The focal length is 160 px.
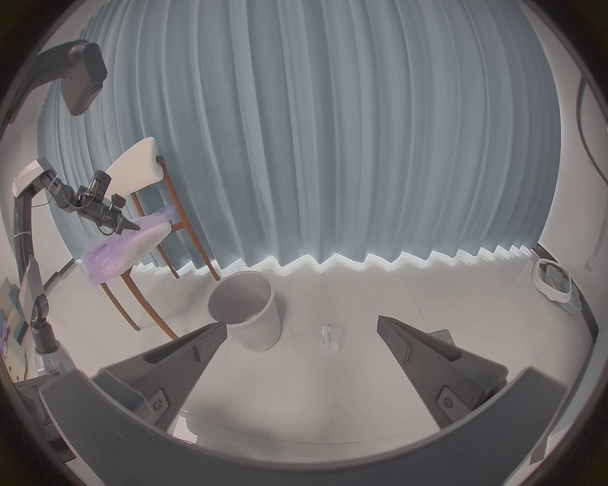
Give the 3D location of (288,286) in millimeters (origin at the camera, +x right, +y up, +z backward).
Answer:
(-71, -206, -784)

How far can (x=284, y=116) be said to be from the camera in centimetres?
53.5

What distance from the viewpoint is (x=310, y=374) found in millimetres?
447

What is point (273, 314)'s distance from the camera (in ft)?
1.601

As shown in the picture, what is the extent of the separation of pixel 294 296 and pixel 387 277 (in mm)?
479

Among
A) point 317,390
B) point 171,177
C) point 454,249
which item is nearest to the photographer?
point 317,390

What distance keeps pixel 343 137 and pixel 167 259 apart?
117.1cm

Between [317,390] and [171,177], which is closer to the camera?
[317,390]

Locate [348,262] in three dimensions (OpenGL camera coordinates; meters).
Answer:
(0.250, -0.105, -0.896)

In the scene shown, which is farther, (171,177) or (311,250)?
(311,250)

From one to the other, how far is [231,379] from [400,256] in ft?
3.342

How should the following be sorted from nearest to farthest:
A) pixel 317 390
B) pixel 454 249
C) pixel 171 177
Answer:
pixel 317 390 < pixel 171 177 < pixel 454 249

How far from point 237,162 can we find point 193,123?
0.934 feet

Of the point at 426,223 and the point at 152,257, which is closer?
the point at 426,223

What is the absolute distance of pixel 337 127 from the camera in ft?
1.720

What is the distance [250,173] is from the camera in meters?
0.687

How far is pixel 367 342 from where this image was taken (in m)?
0.523

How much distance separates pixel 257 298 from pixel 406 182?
78.9cm

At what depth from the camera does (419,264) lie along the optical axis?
0.828m

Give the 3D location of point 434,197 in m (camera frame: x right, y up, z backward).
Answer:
(0.614, 0.215, -0.625)

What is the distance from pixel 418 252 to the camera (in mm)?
798

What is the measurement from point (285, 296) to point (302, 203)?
0.431m

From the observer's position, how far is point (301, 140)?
0.548m
